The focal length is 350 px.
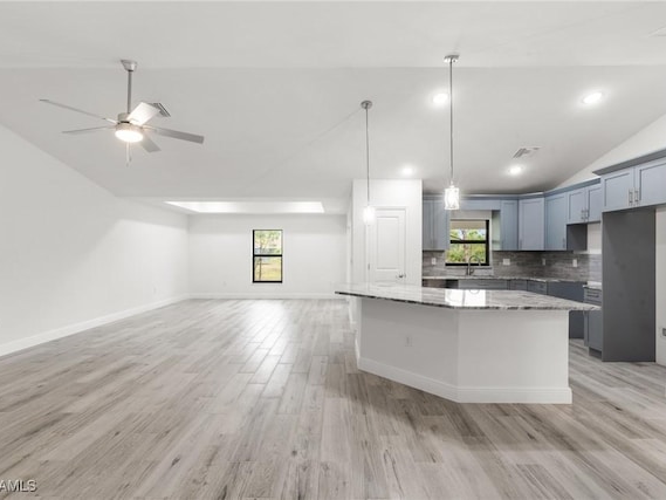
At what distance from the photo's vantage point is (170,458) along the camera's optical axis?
2176mm

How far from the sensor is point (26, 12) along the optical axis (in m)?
2.24

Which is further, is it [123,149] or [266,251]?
[266,251]

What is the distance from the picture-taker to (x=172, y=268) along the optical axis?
9.00m

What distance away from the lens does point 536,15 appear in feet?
7.45

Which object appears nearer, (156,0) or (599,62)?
(156,0)

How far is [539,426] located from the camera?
258 centimetres

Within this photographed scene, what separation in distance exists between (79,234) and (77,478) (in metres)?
4.94

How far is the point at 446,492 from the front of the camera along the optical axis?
187 cm

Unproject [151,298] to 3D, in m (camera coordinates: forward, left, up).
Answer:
(8.01, 4.22, -1.12)

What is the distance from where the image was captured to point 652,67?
12.0ft

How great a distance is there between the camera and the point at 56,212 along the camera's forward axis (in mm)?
5269

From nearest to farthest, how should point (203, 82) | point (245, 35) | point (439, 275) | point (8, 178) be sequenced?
point (245, 35) → point (203, 82) → point (8, 178) → point (439, 275)

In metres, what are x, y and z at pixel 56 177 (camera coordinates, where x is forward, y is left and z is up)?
(5.24, 4.21, 1.10)

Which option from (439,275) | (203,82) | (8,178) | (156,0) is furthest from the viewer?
(439,275)

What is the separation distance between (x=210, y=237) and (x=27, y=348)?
5538 mm

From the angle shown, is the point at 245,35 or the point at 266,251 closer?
the point at 245,35

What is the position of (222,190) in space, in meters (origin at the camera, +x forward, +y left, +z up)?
(6.46, 2.06, 1.11)

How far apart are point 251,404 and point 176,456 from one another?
2.64 feet

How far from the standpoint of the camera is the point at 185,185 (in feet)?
20.8

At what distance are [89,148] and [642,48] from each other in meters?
6.41

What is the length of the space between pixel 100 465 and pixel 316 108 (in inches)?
153

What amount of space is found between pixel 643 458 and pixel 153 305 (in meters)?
8.46
